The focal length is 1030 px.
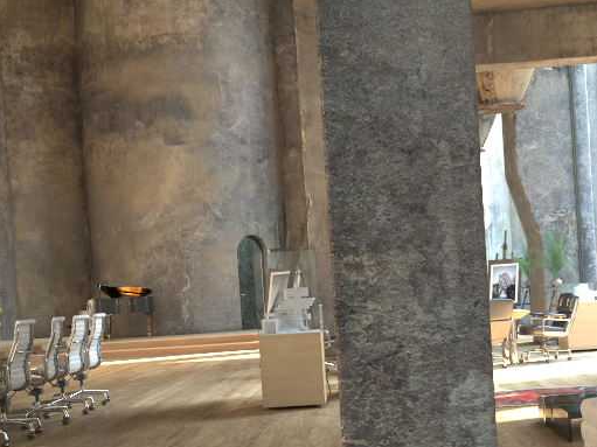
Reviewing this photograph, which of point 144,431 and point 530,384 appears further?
point 530,384

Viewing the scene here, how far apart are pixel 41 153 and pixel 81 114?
67.6 inches

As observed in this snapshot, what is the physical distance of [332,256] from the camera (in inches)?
117

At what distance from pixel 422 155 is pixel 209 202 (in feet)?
71.1

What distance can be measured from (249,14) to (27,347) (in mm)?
17654

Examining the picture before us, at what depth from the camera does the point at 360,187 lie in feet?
9.75

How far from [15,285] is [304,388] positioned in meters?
16.5

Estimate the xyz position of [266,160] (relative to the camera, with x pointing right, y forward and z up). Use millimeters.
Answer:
(-771, 25521, 1528)

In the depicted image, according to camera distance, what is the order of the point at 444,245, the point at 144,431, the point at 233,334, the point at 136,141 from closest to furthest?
1. the point at 444,245
2. the point at 144,431
3. the point at 233,334
4. the point at 136,141

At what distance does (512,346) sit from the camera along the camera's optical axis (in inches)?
521

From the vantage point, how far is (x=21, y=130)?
2515 centimetres

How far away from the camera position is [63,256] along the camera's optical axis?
2548 centimetres

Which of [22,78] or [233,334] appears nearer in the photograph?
[233,334]

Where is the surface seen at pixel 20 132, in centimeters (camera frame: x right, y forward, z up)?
(-668, 2513, 216)

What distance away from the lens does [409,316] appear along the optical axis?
2.94 metres

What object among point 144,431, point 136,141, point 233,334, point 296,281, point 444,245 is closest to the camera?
point 444,245

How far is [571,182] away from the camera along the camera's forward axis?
55.6 ft

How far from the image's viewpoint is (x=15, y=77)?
2522cm

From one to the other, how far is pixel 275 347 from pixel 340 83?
6.91 metres

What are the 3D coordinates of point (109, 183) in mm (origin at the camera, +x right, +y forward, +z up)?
(-4561, 25055, 935)

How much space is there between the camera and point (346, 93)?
2.99m

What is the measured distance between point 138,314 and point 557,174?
1142 cm

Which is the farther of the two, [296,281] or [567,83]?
[296,281]
